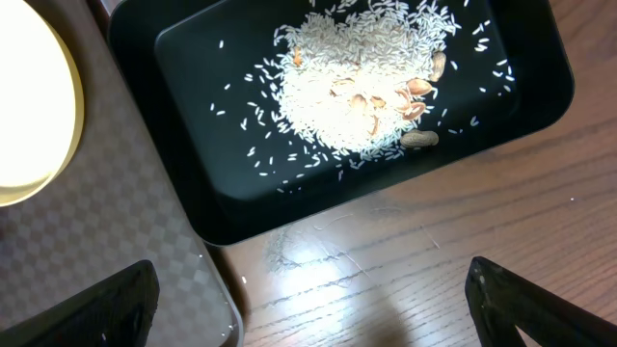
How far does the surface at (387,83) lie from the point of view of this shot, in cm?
23.8 centimetres
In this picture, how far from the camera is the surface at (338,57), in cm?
23.9 centimetres
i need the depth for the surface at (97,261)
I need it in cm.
29.1 centimetres
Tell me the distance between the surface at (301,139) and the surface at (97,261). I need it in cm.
22.4 centimetres
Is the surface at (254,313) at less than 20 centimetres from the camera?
no
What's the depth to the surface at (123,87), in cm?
26.3 centimetres
